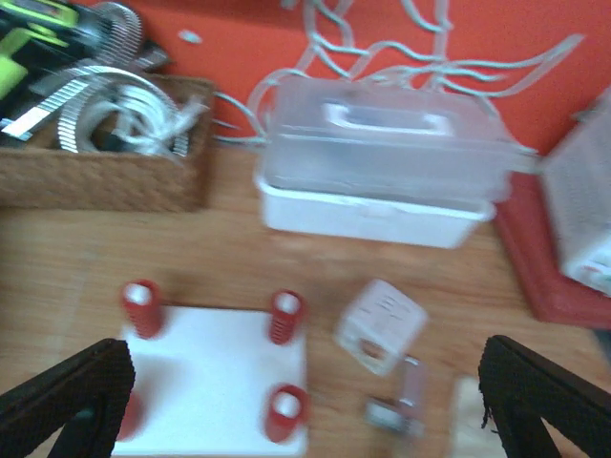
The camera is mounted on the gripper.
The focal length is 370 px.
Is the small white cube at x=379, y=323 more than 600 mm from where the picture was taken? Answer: Nope
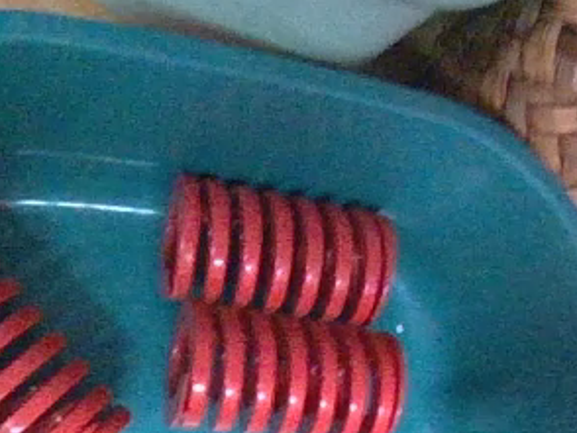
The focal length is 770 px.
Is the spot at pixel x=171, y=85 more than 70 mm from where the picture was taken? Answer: Yep
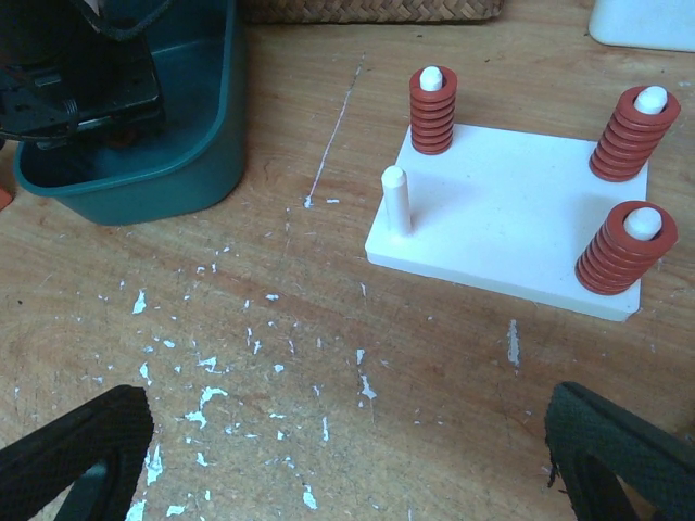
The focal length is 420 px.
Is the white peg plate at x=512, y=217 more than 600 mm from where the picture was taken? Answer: Nope
